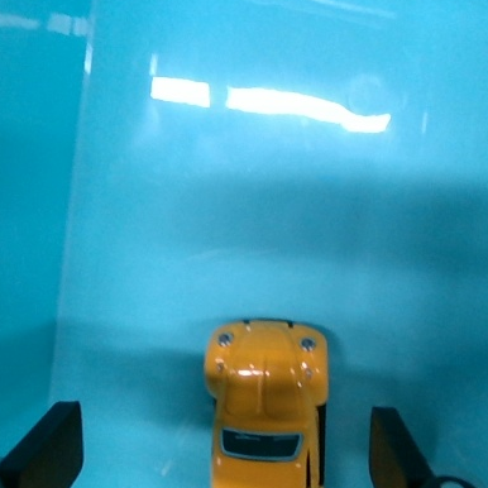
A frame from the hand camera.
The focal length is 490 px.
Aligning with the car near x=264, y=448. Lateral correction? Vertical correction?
right by 1.3 centimetres, then down by 1.2 centimetres
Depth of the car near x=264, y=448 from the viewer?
17.9 centimetres
